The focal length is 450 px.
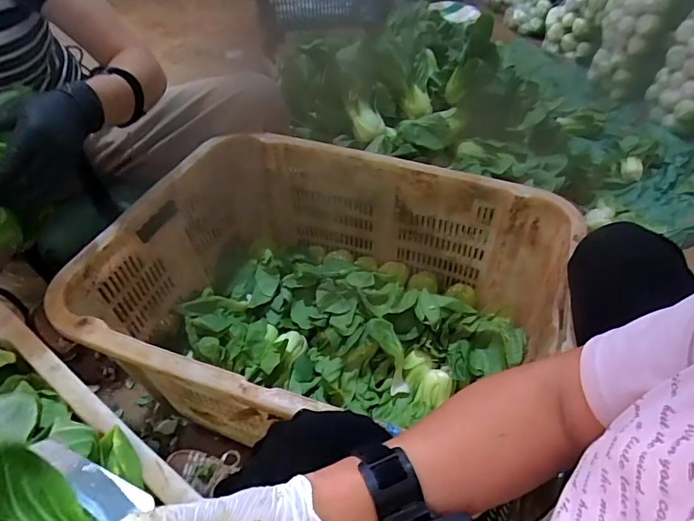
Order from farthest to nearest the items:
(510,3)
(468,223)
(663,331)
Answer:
(510,3) → (468,223) → (663,331)

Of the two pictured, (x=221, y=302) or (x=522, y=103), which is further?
(x=522, y=103)

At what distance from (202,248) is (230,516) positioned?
672 millimetres

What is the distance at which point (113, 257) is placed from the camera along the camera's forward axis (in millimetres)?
695

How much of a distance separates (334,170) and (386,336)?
31.8 cm

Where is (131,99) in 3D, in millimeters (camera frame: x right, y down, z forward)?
(-289, -217, 634)

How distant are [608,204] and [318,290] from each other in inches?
32.67

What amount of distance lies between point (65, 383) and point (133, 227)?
11.00 inches

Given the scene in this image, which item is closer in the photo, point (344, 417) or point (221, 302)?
point (344, 417)

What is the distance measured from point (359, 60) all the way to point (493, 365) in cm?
61.5

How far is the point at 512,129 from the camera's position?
3.209 ft

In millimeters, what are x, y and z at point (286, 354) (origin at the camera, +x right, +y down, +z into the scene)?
(-109, 171, 834)

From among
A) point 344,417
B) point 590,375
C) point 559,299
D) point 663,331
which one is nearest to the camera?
point 663,331

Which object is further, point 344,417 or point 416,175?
point 416,175

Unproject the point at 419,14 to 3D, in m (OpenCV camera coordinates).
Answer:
(0.165, -0.554, 1.011)

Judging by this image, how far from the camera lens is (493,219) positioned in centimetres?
78.3

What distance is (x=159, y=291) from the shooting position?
81.0cm

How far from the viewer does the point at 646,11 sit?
58.13 inches

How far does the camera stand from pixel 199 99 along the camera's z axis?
84.5 cm

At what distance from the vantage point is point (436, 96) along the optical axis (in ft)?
3.092

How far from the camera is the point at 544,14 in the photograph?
196.9cm

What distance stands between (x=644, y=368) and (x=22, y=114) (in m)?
0.627

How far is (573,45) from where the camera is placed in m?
1.773
